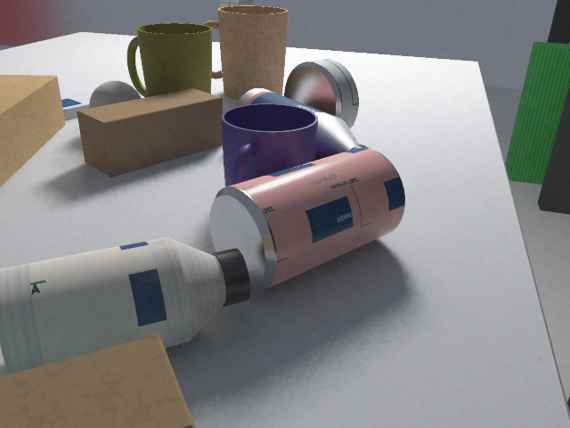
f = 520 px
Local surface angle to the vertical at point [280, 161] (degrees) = 1 degree
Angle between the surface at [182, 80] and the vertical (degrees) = 4 degrees
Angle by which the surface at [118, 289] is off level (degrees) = 43 degrees
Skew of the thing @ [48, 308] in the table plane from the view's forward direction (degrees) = 65 degrees
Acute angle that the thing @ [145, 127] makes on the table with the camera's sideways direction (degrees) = 45 degrees
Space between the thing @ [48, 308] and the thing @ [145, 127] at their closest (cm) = 20.2 centimeters
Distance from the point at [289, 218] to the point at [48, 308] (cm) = 13.3 centimeters
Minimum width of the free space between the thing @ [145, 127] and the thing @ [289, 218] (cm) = 17.5 centimeters
